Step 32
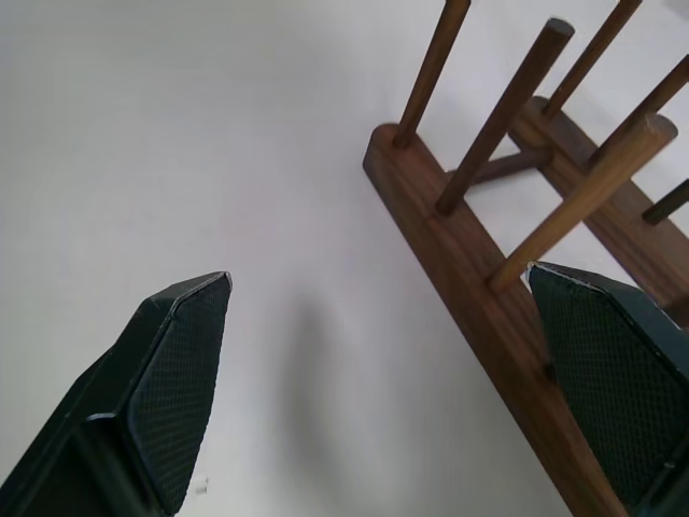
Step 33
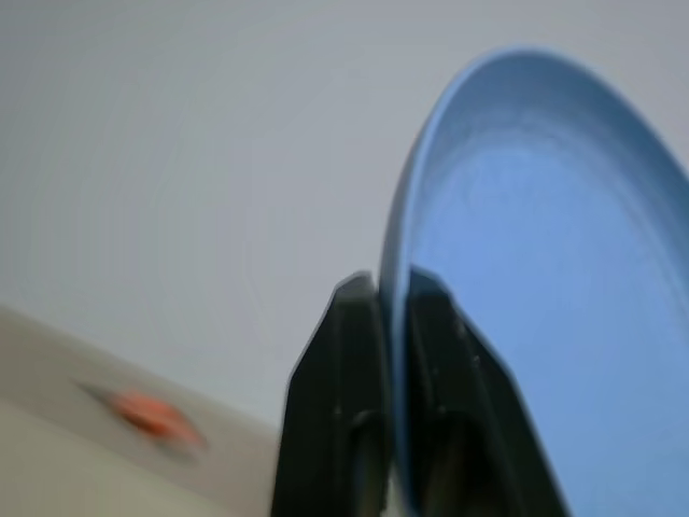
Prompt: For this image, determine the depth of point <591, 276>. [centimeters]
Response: 16.5 cm.

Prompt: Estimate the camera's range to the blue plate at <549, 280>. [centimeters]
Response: 14.8 cm.

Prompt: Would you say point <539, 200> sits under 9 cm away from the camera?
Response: No.

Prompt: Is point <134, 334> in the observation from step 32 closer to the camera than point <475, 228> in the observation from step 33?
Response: Yes.

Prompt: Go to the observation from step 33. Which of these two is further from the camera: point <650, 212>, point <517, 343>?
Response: Point <650, 212>.

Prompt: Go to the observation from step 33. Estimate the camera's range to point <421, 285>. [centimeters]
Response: 7.7 cm.

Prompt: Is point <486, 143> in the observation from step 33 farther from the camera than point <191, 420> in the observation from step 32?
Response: Yes.

